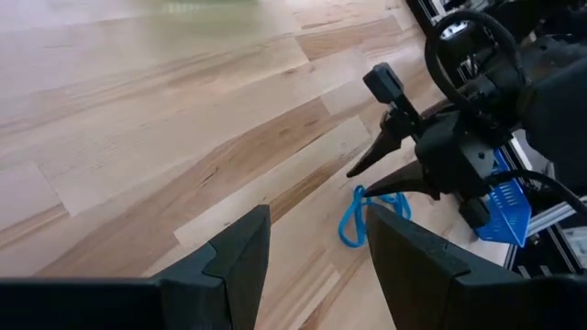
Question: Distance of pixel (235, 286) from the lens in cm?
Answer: 6

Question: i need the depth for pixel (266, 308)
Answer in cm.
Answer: 25

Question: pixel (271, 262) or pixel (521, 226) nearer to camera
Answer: pixel (271, 262)

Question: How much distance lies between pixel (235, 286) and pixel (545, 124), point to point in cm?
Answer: 21

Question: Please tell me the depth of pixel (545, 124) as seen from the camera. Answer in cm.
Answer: 18

